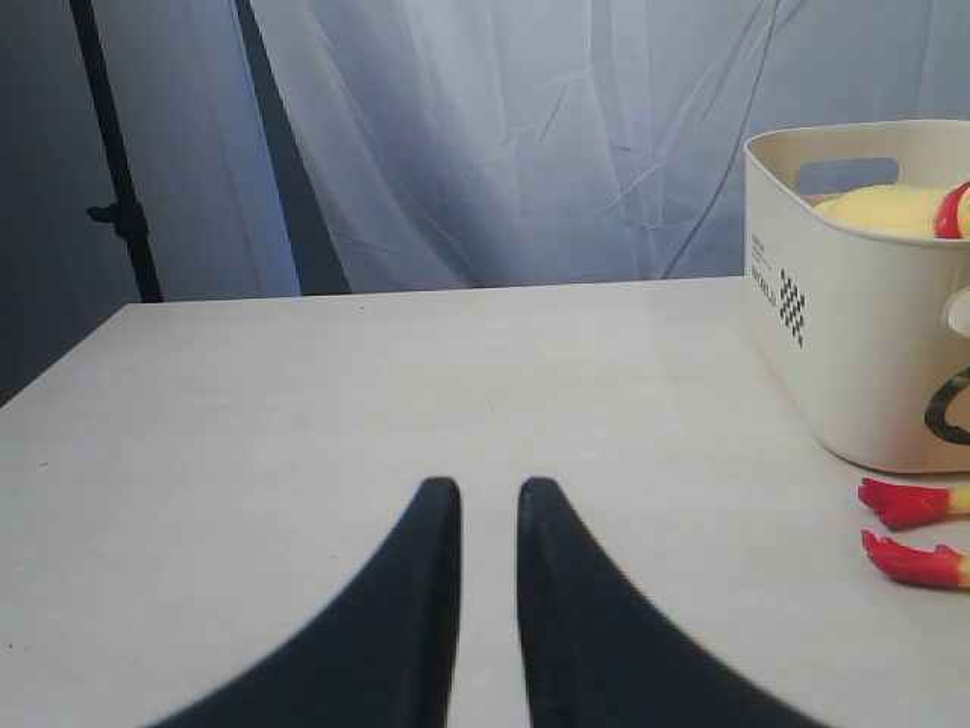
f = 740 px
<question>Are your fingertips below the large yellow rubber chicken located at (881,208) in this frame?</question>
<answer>Yes</answer>
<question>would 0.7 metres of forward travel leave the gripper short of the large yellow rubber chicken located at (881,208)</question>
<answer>No</answer>
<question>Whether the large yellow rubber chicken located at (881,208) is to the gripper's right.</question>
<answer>Yes</answer>
